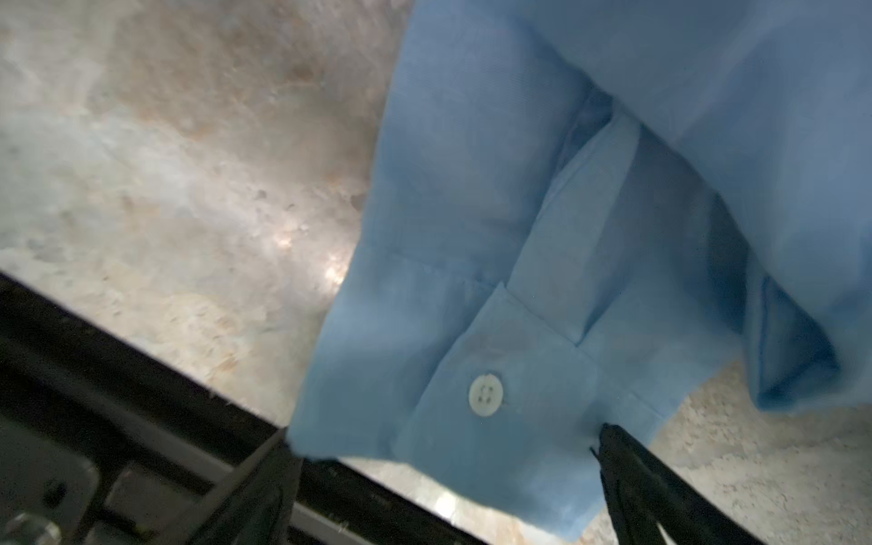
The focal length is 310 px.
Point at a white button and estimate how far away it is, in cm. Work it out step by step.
Pixel: (486, 390)
Edge pixels: (485, 374), (485, 416)
Span in pixels = 416 - 374 = 42 px
Real span ≈ 1.2 cm
Depth = focal length · real span / span in pixels = 310 · 1.2 / 42 = 8.9 cm
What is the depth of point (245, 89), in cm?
8.2
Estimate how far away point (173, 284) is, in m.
0.093
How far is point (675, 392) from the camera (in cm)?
10.1
